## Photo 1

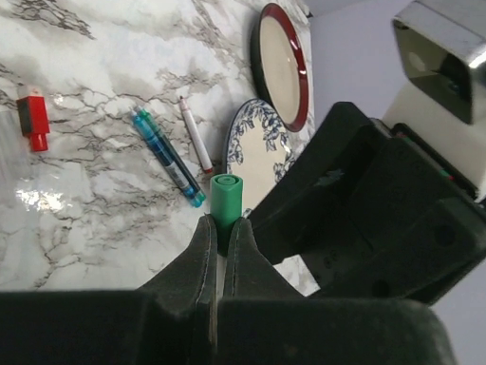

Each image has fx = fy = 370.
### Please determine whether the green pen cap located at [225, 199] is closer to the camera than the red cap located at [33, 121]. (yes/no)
Yes

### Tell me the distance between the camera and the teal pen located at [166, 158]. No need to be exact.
34 cm

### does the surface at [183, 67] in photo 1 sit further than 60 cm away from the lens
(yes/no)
No

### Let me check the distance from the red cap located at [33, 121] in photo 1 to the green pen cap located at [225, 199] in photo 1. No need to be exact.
16 cm

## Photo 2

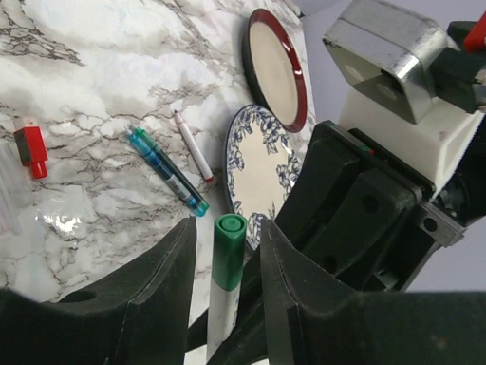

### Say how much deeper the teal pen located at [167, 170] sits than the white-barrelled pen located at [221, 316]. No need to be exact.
19 cm

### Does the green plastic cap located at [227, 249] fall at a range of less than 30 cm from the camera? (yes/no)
Yes

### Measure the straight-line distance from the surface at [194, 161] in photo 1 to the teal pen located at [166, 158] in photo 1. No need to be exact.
5 cm

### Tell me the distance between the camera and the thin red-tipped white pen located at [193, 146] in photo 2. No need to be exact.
39 cm

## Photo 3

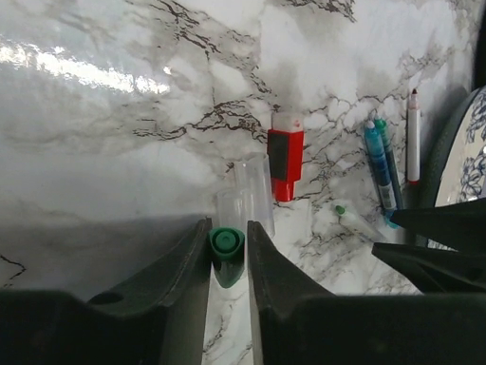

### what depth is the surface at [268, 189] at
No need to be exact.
17 cm

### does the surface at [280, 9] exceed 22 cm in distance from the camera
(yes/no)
No

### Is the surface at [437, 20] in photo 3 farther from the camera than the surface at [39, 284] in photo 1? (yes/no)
Yes

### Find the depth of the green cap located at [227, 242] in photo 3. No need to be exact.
14 cm

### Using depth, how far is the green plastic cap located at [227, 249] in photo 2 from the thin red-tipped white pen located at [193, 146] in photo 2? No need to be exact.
27 cm

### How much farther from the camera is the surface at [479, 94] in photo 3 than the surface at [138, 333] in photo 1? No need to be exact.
32 cm

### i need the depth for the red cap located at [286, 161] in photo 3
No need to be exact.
16 cm

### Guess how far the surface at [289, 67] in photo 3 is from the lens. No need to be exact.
17 cm

